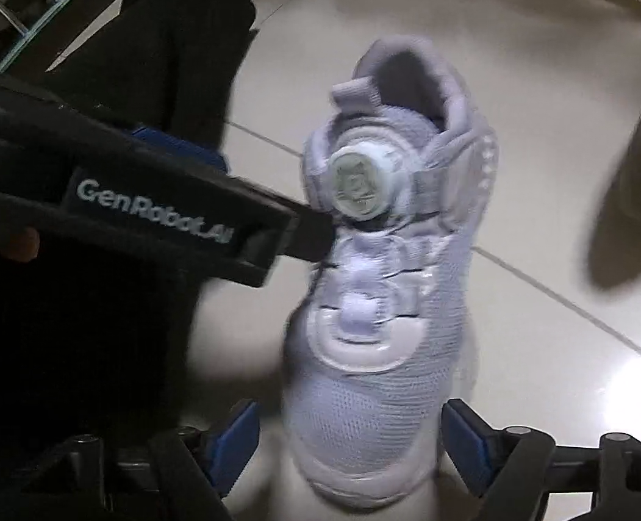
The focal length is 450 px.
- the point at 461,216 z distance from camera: 16.0 cm
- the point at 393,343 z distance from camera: 14.9 cm
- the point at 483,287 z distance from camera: 21.8 cm
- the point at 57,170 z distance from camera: 7.5 cm
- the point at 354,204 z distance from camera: 16.1 cm
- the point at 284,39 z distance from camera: 39.9 cm
